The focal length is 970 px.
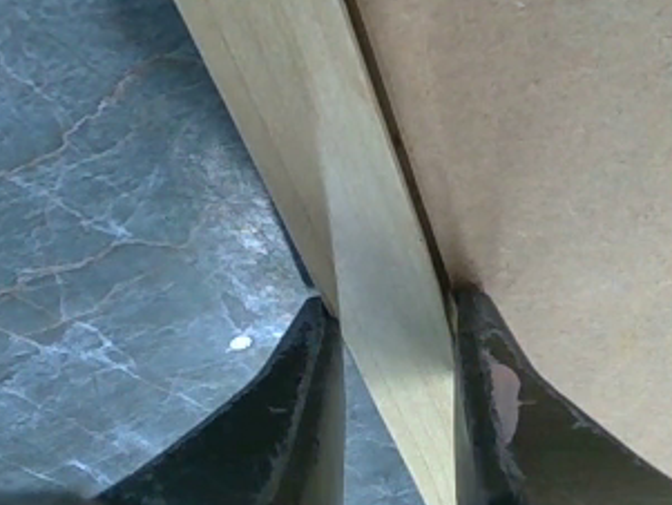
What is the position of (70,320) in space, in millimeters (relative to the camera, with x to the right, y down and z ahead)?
(-40, 10, 152)

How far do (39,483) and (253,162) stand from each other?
0.296 ft

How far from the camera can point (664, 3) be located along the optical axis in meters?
0.112

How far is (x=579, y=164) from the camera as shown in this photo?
131mm

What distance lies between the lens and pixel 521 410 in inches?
3.76

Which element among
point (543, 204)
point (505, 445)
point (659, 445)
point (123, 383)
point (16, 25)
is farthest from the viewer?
point (659, 445)

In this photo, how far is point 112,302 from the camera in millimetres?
150

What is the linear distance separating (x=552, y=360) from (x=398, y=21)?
7.8 centimetres

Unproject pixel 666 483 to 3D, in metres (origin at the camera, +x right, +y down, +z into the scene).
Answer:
(0.026, 0.018, 0.075)

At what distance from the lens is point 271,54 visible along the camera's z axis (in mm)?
110

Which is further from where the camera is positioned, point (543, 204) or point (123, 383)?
point (123, 383)

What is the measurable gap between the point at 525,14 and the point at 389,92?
0.020 m

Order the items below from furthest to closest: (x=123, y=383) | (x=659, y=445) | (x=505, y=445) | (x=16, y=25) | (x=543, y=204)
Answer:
1. (x=659, y=445)
2. (x=123, y=383)
3. (x=543, y=204)
4. (x=16, y=25)
5. (x=505, y=445)

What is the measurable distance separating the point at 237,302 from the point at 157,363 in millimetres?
20

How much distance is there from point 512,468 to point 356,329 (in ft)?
0.228

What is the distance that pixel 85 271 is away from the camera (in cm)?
14.4

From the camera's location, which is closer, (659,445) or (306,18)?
(306,18)

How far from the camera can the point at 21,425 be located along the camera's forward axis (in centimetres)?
17.2

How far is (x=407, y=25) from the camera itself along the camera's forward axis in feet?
0.369

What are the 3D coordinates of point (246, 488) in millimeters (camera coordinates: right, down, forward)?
(-7, 19, 79)

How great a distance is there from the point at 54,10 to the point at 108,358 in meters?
0.067

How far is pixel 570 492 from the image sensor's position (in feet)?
0.247
